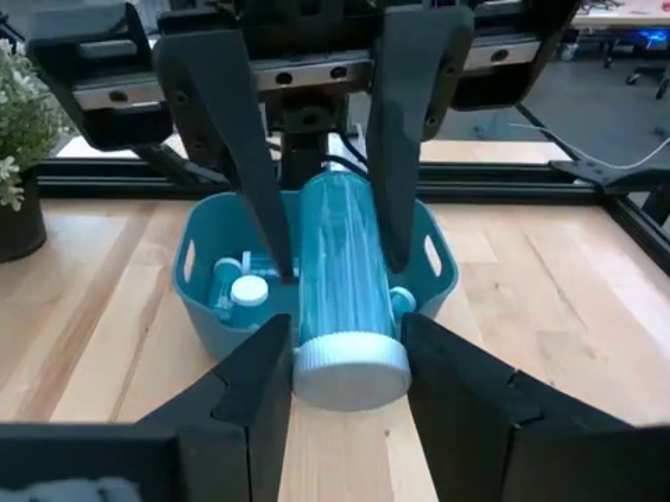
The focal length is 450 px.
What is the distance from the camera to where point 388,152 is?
137mm

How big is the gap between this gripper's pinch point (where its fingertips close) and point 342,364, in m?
0.021

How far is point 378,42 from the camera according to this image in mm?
148

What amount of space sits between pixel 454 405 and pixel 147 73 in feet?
0.485

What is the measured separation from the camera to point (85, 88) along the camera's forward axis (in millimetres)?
152

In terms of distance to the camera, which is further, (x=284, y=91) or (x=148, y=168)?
(x=148, y=168)

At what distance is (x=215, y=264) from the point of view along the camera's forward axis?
40.3 centimetres

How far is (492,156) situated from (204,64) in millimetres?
578

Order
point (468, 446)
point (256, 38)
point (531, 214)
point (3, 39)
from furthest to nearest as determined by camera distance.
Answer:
1. point (531, 214)
2. point (3, 39)
3. point (256, 38)
4. point (468, 446)

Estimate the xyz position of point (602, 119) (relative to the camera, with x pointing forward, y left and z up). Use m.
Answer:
(3.112, -1.761, 0.874)

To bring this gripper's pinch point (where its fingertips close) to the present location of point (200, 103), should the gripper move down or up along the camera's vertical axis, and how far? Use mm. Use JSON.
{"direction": "up", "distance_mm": 65}

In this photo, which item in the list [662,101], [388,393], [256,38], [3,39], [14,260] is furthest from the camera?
[662,101]

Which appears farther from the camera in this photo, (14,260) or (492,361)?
(14,260)

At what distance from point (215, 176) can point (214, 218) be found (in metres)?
0.154

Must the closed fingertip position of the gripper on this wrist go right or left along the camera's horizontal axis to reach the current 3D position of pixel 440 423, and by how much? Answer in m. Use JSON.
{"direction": "right", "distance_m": 0.017}

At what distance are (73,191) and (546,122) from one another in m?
3.120

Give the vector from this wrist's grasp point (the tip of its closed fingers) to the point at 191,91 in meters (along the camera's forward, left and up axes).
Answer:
(0.031, 0.048, 0.070)

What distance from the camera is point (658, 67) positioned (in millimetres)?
3843

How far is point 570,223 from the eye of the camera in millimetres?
534

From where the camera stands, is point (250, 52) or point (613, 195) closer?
point (250, 52)

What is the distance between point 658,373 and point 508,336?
11.0 centimetres

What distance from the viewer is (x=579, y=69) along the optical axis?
13.459 feet

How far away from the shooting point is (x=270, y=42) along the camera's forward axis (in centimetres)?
15.4

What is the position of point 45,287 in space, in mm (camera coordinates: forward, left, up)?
(403, 274, -35)

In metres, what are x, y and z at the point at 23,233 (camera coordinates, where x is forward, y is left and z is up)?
(0.419, 0.308, 0.017)

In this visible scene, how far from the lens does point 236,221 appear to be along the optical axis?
1.322 feet

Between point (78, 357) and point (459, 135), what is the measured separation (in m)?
2.743
